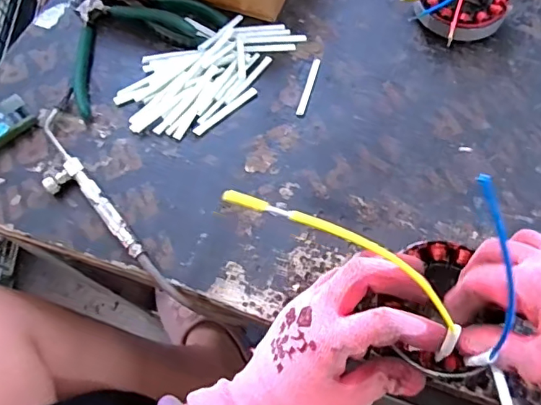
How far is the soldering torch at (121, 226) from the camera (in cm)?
39.2
